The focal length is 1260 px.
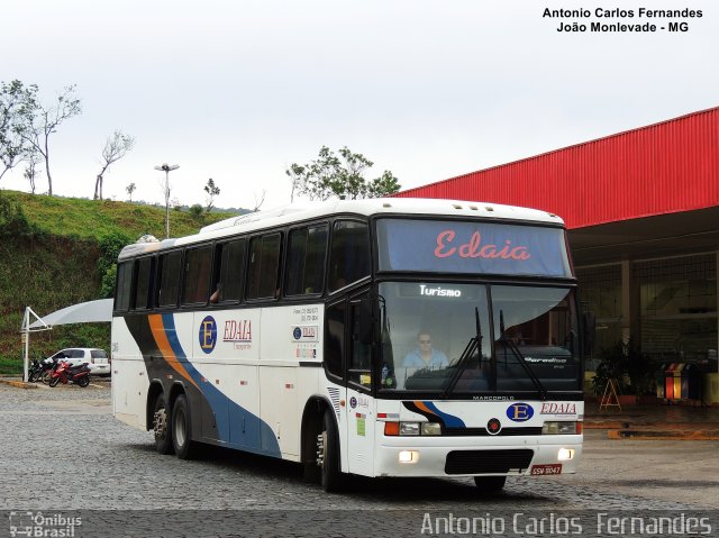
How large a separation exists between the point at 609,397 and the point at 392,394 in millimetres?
18954

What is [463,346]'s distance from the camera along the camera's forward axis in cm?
1293

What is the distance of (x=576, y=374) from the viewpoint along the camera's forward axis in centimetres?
1339

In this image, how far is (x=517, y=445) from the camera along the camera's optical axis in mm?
12961

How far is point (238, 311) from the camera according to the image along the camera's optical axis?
16.5 meters

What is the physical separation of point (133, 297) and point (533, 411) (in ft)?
32.3

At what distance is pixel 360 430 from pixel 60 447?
8915mm

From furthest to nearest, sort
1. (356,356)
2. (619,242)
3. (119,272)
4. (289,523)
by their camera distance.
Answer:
(619,242), (119,272), (356,356), (289,523)

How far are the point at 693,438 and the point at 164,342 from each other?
31.1 feet

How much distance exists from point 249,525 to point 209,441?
6481 millimetres

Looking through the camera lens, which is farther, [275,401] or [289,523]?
[275,401]

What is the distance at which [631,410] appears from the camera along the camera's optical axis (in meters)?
29.8

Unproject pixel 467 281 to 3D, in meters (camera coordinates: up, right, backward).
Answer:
(-0.13, 1.14, -13.20)

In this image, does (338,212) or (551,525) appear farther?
(338,212)

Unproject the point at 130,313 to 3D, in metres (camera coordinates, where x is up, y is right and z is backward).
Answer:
(-0.75, -3.83, -21.09)

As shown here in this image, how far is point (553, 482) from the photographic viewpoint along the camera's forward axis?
15.8 m

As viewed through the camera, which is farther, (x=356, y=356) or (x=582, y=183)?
(x=582, y=183)

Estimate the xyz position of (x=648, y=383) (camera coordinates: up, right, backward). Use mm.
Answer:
(-3047, 7691, -33500)

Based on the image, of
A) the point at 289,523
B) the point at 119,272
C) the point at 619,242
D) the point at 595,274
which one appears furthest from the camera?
the point at 595,274

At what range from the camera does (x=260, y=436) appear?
15859 mm

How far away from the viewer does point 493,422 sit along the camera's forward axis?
42.3 ft

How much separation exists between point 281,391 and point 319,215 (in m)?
2.26

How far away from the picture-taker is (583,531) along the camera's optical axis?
431 inches
